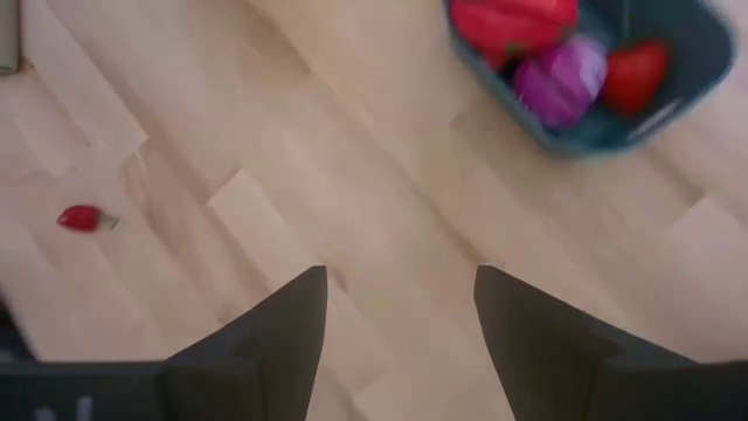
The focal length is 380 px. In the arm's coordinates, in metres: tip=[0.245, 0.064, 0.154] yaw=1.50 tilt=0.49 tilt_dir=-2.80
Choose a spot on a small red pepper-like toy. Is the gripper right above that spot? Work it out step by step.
Small red pepper-like toy: pixel (82, 218)
Going straight down, the gripper lands at: (434, 258)
Offset right in the image ≈ -0.281 m
Offset up in the image ≈ 0.030 m
Image right, in the arm's axes = (cos(yaw), sin(yaw)) = (cos(1.50), sin(1.50)) = (0.071, 0.997)
Image up, in the arm's axes = (-sin(yaw), cos(yaw)) = (-0.997, 0.071)
Move = offset right · image right + offset up · image up = -0.281 · (0.071, 0.997) + 0.030 · (-0.997, 0.071) = (-0.050, -0.278) m
New position = tip + move = (0.245, 0.064) + (-0.050, -0.278) = (0.195, -0.214) m
Distance to move = √((-0.050)² + (-0.278)²) = 0.282 m
Lined up (within 0.02 m)? 0.282 ≥ 0.02, so no
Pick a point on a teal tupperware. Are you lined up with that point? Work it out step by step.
Teal tupperware: pixel (684, 22)
Going straight down, the gripper lands at: (434, 258)
Offset right in the image ≈ 0.143 m
Offset up in the image ≈ 0.133 m
Image right, in the arm's axes = (cos(yaw), sin(yaw)) = (cos(1.50), sin(1.50)) = (0.071, 0.997)
Image up, in the arm's axes = (-sin(yaw), cos(yaw)) = (-0.997, 0.071)
Move = offset right · image right + offset up · image up = 0.143 · (0.071, 0.997) + 0.133 · (-0.997, 0.071) = (-0.122, 0.152) m
New position = tip + move = (0.245, 0.064) + (-0.122, 0.152) = (0.123, 0.216) m
Distance to move = √((-0.122)² + 0.152²) = 0.195 m
Lined up (within 0.02 m)? 0.195 ≥ 0.02, so no
